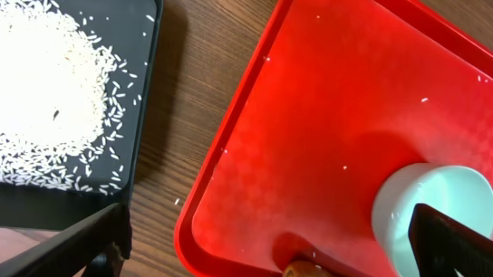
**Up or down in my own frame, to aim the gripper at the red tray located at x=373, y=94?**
down

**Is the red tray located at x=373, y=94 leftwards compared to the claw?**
nope

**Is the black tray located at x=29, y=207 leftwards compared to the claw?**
yep

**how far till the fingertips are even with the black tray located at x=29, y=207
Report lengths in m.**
0.087 m

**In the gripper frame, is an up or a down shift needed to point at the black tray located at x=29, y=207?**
down

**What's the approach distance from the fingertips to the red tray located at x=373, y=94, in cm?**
18.4 cm

